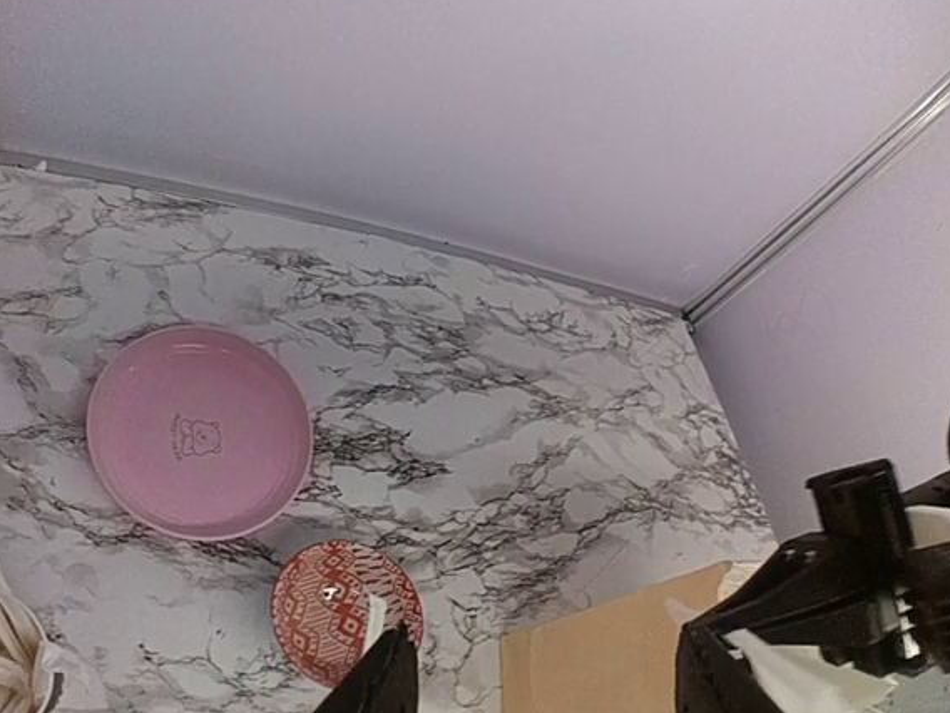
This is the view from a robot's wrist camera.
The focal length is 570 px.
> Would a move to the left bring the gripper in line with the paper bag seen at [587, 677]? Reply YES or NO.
NO
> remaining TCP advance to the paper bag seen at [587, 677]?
Estimated 17.9 centimetres.
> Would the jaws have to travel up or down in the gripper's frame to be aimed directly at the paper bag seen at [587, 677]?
It's down in the gripper's frame.
